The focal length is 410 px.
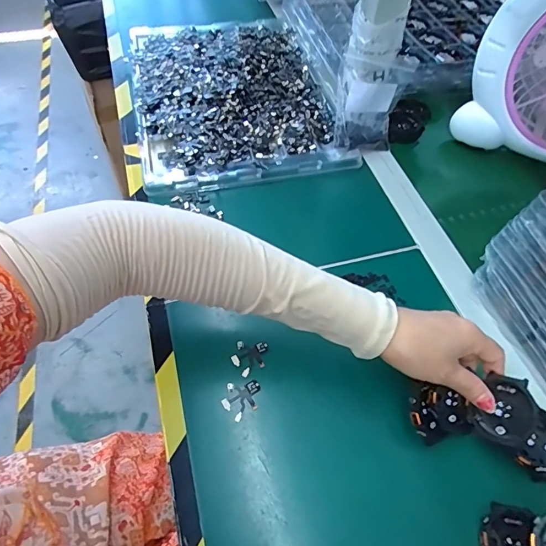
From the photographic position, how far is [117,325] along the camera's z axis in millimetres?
1274

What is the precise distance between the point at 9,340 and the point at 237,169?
0.355m

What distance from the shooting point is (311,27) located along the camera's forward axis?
0.693 metres

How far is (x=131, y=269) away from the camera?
0.935 feet

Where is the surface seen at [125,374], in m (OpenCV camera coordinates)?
(-0.423, 0.291, 1.176)

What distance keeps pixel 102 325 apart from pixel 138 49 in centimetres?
83.7

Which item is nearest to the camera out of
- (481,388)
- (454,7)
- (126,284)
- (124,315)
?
(126,284)

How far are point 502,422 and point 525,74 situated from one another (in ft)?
1.593

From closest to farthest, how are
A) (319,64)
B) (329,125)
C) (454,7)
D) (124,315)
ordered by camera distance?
(329,125), (319,64), (454,7), (124,315)

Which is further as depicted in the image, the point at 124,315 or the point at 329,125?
the point at 124,315

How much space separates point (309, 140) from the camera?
0.556 m

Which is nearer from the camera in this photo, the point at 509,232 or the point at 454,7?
the point at 509,232

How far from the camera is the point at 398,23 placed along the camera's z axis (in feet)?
1.572

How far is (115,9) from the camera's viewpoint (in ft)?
2.776

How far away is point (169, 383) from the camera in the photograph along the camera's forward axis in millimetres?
371

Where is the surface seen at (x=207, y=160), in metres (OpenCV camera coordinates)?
(-0.083, -0.143, 0.525)

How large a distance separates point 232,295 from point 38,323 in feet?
0.424

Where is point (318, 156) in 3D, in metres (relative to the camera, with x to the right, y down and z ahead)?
(0.060, -0.152, 0.541)

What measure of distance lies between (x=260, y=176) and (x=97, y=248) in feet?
0.961

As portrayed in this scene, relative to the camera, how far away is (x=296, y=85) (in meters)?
0.625

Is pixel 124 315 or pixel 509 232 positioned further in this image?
pixel 124 315

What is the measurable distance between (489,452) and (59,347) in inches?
46.54

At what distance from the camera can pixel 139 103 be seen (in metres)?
0.594
